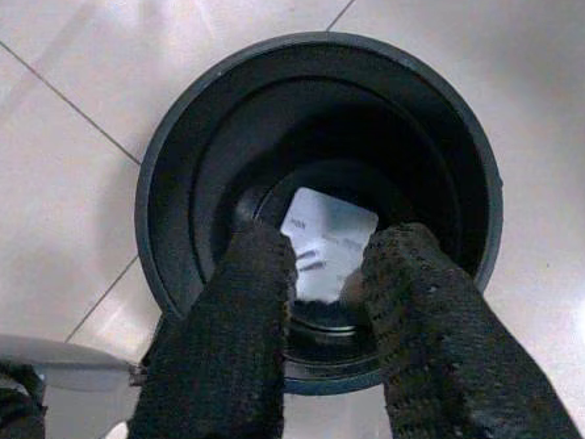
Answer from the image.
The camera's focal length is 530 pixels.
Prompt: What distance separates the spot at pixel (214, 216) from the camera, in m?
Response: 0.500 m.

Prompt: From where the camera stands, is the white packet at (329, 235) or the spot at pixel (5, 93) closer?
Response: The white packet at (329, 235) is nearer the lens.

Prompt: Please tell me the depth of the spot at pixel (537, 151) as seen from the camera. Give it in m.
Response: Depth: 0.597 m.

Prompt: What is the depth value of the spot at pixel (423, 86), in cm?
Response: 37.5 cm.

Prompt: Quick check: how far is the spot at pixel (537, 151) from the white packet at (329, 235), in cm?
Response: 25.4 cm or so.

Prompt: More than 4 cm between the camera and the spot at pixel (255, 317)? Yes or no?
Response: yes

